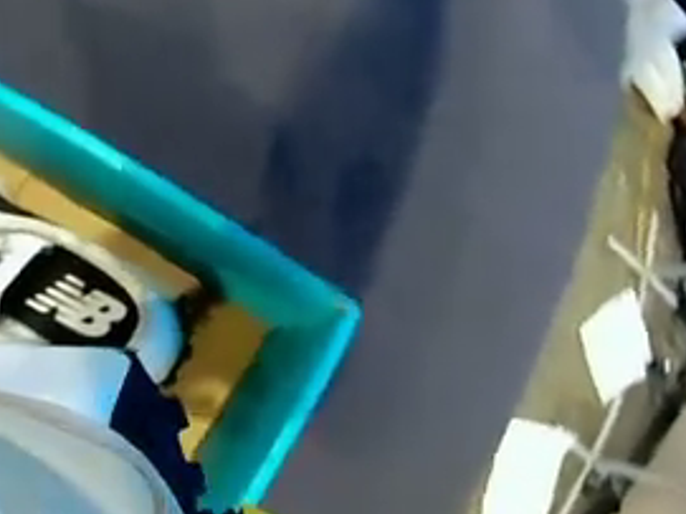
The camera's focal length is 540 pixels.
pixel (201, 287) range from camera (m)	0.373
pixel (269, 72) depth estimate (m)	0.422
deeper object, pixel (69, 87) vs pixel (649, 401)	pixel (649, 401)
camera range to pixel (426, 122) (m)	0.469
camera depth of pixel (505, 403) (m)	0.461
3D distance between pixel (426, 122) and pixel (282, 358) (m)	0.263
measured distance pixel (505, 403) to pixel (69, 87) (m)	0.454
